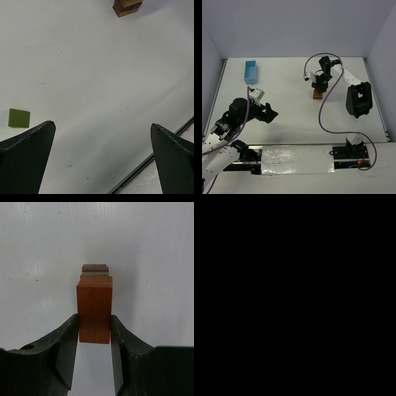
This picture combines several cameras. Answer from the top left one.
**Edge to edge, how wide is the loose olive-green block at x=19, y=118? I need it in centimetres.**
3.5

